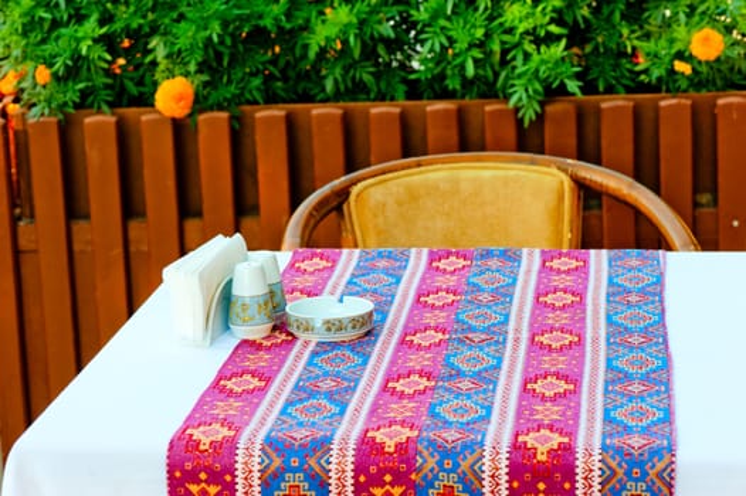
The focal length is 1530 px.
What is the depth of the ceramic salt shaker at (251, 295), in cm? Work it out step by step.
Opposite edges: (251, 260), (251, 339)
True size ≈ 10.7 cm
Apparent size = 339 - 260 = 79 px
Depth = focal length * true size / apparent size = 1530 * 10.7 / 79 = 207.2 cm
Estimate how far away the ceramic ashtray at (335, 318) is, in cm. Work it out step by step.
Opposite edges: (286, 318), (373, 318)
True size ≈ 11.8 cm
Apparent size = 373 - 286 = 87 px
Depth = focal length * true size / apparent size = 1530 * 11.8 / 87 = 207.5 cm
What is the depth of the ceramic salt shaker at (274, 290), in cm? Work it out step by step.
Opposite edges: (249, 252), (279, 321)
True size ≈ 10.7 cm
Apparent size = sqrt((279 - 249)^2 + (321 - 252)^2) = 75 px
Depth = focal length * true size / apparent size = 1530 * 10.7 / 75 = 218.3 cm
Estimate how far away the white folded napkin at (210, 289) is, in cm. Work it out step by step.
Opposite edges: (217, 235), (188, 344)
True size ≈ 15.1 cm
Apparent size = sqrt((217 - 188)^2 + (344 - 235)^2) = 113 px
Depth = focal length * true size / apparent size = 1530 * 15.1 / 113 = 204.5 cm
